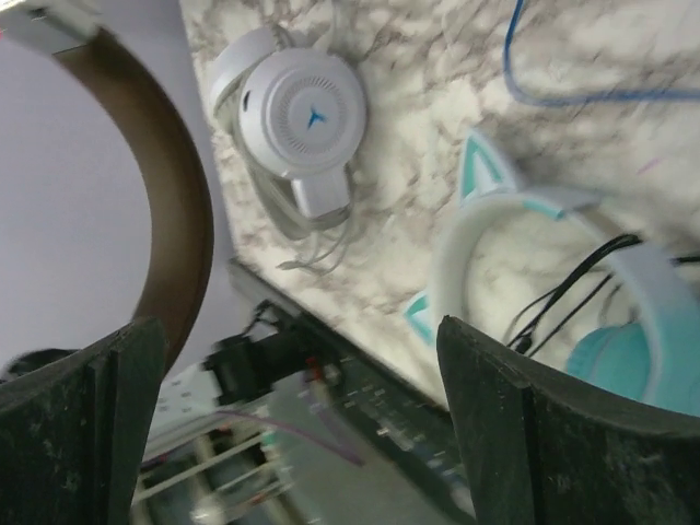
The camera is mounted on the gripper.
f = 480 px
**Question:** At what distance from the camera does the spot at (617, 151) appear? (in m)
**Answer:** roughly 0.236 metres

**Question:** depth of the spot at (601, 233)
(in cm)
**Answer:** roughly 22.1 centimetres

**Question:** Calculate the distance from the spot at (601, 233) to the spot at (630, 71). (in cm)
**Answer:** roughly 7.4 centimetres

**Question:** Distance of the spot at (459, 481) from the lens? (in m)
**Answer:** roughly 0.446 metres

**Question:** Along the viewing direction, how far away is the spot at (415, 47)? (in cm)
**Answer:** roughly 32.3 centimetres

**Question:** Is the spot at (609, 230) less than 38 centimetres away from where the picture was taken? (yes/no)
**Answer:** yes

